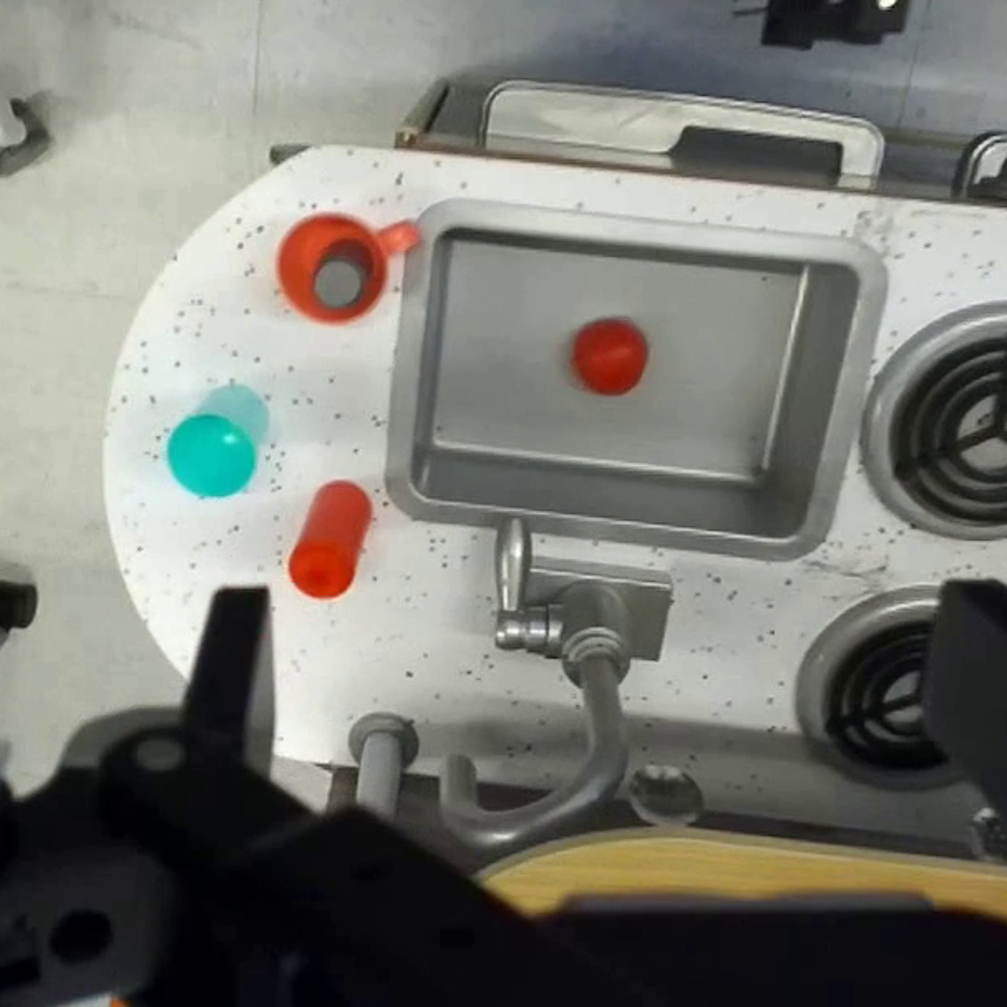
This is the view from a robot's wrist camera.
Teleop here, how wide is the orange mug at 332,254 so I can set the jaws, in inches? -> Somewhere near 2.3 in.
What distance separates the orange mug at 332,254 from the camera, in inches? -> Roughly 23.9 in.
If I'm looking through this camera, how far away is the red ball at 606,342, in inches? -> It's about 27.9 in away.
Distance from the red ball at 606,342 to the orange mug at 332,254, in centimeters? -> Looks like 18.7 cm.
